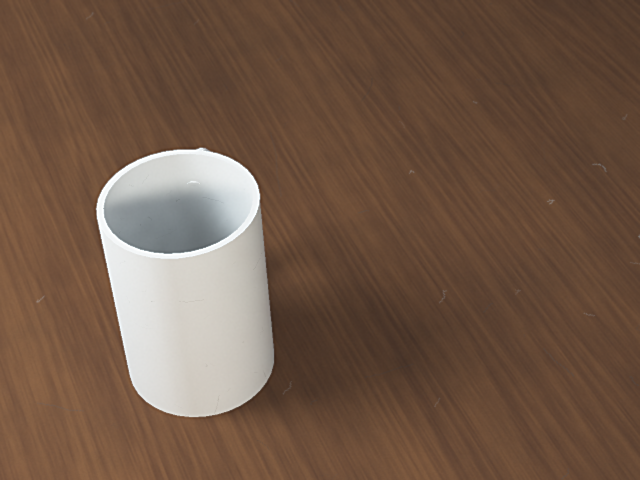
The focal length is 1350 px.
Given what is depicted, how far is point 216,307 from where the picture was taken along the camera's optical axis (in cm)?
62.4

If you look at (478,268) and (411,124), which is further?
(411,124)

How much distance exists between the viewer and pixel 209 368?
2.132 feet

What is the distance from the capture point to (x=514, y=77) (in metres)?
0.867

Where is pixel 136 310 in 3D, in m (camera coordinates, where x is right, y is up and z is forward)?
(-0.086, -0.033, 0.630)

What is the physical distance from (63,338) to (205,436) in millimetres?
105

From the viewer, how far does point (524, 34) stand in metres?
0.901

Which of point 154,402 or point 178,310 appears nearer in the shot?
point 178,310

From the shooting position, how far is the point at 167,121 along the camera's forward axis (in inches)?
33.36

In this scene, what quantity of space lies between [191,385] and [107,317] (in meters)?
0.091

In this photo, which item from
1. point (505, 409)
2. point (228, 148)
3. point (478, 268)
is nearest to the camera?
point (505, 409)

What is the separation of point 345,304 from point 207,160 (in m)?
0.125

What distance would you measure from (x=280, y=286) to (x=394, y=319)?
6.7 cm

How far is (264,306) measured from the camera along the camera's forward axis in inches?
25.90

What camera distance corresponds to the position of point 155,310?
24.52 inches

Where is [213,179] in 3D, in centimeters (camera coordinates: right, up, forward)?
(-5.2, 3.0, 65.8)

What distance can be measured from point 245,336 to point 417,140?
0.226 m

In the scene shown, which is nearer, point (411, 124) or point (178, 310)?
point (178, 310)

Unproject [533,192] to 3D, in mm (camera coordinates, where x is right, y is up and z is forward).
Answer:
(125, 28, 786)

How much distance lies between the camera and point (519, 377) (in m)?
0.684

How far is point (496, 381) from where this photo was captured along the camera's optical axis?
2.239 ft

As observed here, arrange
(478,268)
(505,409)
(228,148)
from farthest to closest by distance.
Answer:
(228,148) → (478,268) → (505,409)

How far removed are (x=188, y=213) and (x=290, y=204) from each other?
12.0cm
